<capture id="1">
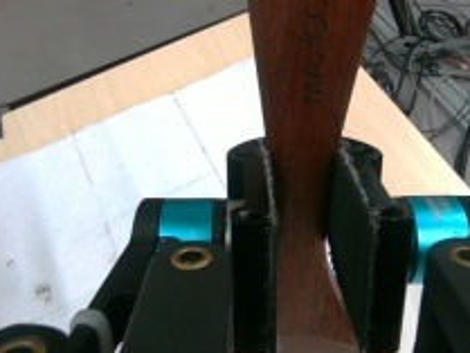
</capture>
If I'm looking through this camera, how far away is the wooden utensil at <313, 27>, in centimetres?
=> Roughly 7.6 cm
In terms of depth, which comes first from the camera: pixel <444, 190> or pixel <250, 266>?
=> Pixel <250, 266>
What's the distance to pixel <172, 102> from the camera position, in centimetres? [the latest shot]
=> Roughly 58.5 cm
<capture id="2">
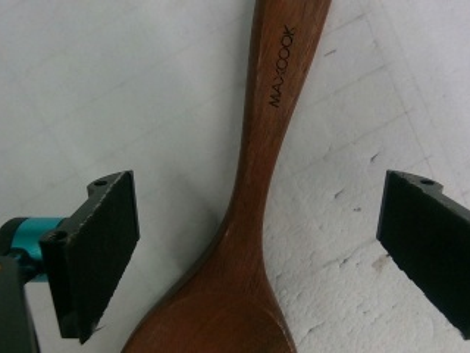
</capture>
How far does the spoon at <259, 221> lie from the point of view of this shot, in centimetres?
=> Roughly 9.4 cm
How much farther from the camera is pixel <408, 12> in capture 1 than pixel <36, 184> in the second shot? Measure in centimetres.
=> 122.0 cm
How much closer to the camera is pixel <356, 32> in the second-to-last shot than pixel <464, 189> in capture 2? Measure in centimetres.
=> 4.8 cm
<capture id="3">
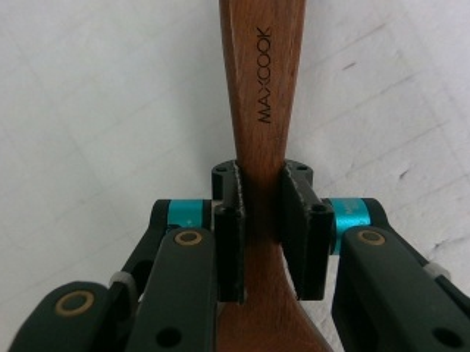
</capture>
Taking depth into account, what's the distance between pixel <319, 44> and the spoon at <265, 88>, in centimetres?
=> Roughly 4.1 cm
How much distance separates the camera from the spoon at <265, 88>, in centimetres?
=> Roughly 8.1 cm
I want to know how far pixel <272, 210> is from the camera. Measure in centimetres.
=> Roughly 9.2 cm
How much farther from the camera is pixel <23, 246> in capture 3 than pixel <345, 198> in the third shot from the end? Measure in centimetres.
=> 3.7 cm
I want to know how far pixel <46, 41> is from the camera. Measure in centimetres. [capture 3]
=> Roughly 11.8 cm
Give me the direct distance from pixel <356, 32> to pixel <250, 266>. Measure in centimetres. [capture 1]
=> Roughly 4.1 cm
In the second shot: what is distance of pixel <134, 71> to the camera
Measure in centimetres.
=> Roughly 10.9 cm
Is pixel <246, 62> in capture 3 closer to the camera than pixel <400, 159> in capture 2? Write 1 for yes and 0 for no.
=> 1
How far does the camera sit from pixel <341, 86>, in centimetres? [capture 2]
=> Roughly 11.5 cm
